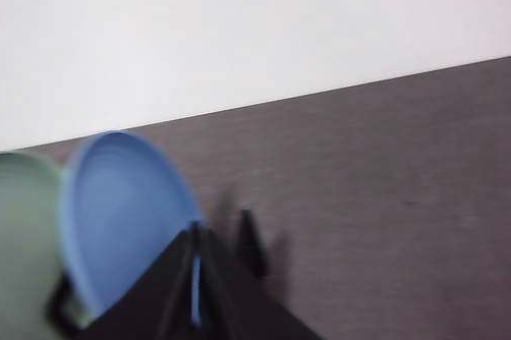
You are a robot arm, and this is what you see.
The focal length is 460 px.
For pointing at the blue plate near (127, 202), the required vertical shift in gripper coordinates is down.
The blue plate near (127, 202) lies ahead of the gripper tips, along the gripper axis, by 10.6 inches.
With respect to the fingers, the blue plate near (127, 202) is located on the left.
